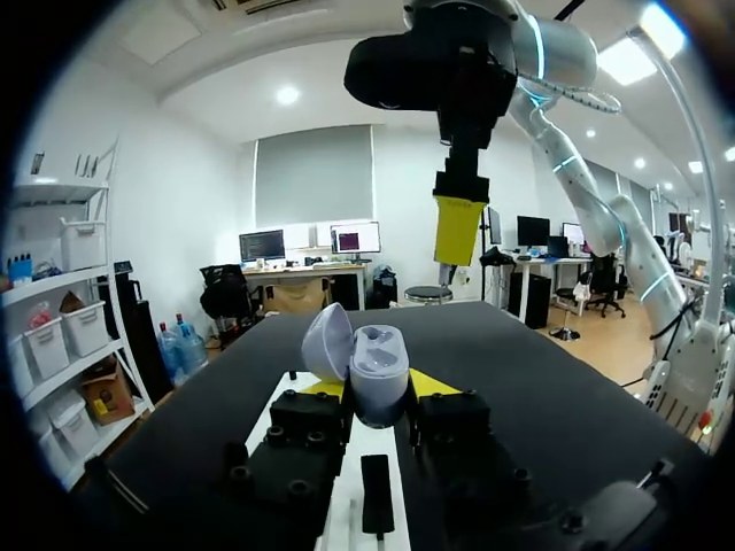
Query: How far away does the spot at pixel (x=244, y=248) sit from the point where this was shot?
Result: 260 cm
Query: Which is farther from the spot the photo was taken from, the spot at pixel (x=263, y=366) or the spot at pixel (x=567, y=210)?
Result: the spot at pixel (x=567, y=210)
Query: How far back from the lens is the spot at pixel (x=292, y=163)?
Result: 269 cm
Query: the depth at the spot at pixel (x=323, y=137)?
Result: 265 cm
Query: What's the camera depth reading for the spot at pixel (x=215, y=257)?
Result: 234 cm
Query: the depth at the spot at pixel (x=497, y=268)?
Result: 260 cm
